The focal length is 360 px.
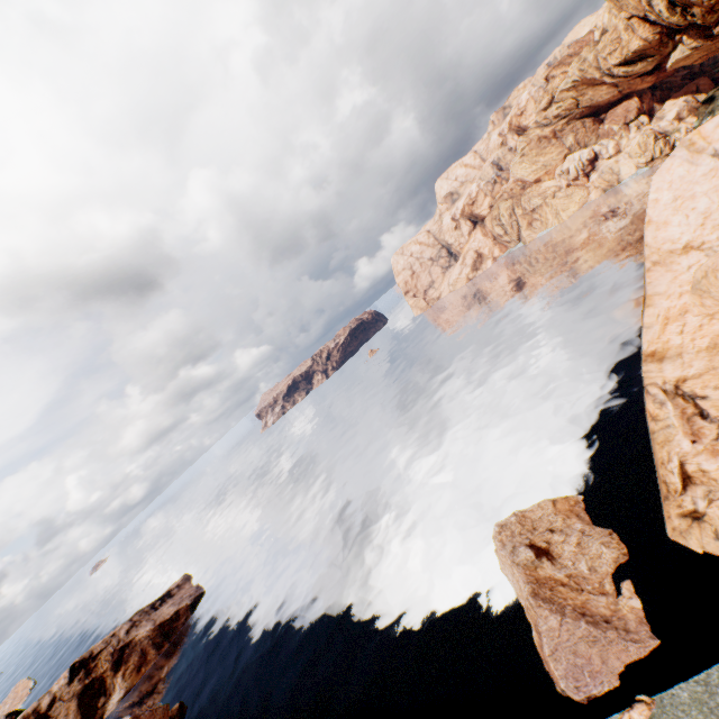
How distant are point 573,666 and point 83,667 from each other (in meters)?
82.1

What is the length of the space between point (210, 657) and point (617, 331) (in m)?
72.0

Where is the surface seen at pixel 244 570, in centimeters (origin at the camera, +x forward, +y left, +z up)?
(6875, 2202, -4028)

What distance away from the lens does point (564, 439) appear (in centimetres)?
3734

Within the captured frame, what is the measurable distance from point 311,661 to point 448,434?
1286 inches

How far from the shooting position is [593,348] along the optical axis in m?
46.7

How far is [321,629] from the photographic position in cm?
4019

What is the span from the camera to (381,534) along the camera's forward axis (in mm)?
46812

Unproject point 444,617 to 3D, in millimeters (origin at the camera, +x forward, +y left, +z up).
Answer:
(30688, -7240, -22009)

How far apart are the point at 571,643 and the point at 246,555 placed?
67310 mm

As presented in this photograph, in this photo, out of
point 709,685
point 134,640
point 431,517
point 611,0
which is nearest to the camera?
point 709,685

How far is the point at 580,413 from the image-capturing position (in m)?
38.8

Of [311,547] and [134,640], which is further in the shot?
[134,640]

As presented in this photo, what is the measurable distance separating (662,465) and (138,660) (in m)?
85.6

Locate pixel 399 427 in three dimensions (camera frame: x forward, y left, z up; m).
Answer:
(71.38, -7.92, -13.49)

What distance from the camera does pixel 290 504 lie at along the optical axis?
7956 cm

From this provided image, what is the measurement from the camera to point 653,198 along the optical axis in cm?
2417

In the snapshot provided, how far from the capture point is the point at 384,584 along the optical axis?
38.9 metres

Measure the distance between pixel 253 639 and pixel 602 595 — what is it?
146ft

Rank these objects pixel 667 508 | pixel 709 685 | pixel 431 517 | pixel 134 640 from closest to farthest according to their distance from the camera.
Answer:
1. pixel 709 685
2. pixel 667 508
3. pixel 431 517
4. pixel 134 640

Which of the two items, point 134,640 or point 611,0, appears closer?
point 134,640

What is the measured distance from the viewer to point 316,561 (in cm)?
5288
